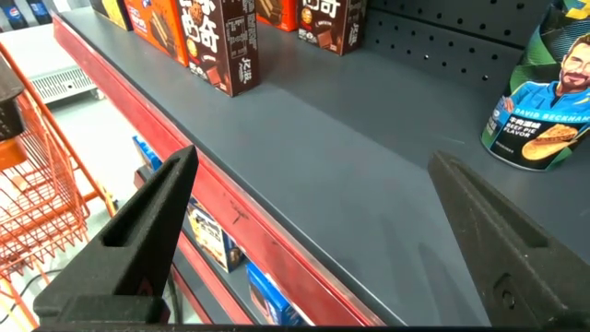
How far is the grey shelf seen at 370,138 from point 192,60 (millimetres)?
~242 millimetres
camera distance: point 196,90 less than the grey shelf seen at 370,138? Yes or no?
no
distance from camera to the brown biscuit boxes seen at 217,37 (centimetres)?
~32.4 centimetres
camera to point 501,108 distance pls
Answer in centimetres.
~28.0 centimetres
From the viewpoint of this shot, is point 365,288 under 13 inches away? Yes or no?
yes
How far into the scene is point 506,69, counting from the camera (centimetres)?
~34.3 centimetres
